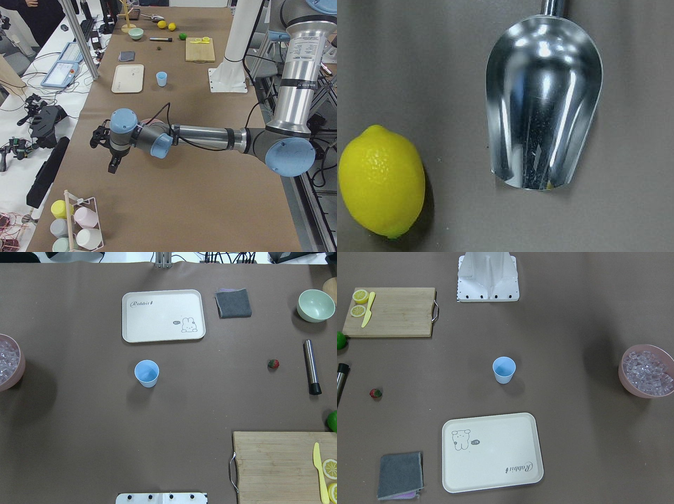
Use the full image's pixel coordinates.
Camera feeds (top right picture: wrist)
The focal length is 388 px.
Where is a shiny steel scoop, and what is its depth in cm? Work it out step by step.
Location: (546, 103)
Edge pixels: (485, 79), (602, 79)
Span in pixels = 602 - 485 = 117 px
Actual span ~ 9.8 cm
Distance from the camera = focal length * actual span / span in pixels = 388 * 9.8 / 117 = 32.5 cm
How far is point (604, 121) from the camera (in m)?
0.367
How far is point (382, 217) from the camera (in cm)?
30.2
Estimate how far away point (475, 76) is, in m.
0.360
